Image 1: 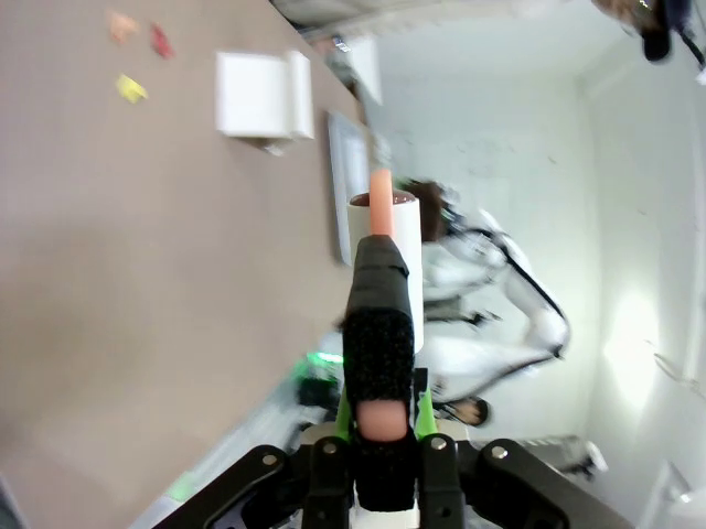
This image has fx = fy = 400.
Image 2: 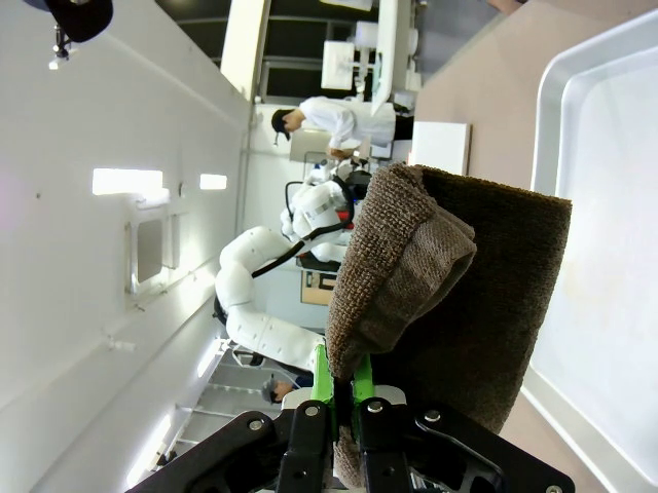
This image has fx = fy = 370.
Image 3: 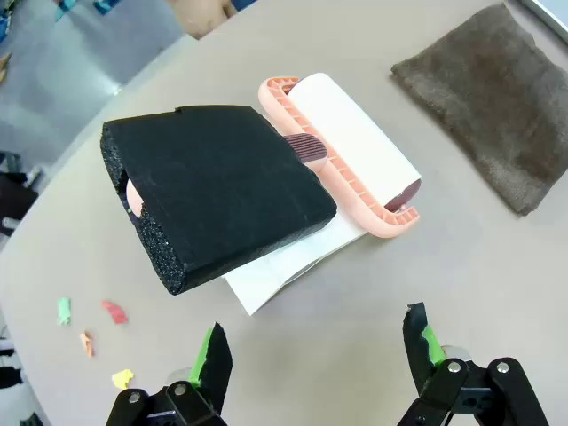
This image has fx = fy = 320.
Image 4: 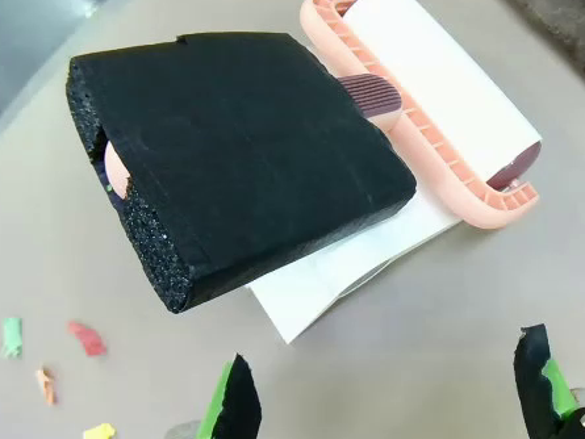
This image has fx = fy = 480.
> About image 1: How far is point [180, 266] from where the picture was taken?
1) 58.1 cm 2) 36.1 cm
2
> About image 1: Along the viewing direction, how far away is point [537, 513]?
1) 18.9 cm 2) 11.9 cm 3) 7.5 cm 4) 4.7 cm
3
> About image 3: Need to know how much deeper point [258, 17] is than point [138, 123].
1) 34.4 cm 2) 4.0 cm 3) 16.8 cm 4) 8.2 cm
3
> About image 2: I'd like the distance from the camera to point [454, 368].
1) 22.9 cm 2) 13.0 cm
2
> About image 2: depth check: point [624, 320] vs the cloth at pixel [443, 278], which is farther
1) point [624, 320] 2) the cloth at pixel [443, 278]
1
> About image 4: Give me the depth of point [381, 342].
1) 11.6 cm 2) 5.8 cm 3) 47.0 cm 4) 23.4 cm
4
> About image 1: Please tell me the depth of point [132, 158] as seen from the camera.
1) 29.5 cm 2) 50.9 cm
1
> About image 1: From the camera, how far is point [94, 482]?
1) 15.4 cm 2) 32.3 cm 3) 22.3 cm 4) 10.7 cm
3
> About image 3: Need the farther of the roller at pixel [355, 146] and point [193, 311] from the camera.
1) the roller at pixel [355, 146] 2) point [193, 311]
2
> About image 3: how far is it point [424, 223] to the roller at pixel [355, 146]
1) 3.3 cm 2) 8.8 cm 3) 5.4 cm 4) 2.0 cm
2
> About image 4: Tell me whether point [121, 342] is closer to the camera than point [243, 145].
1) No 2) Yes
1
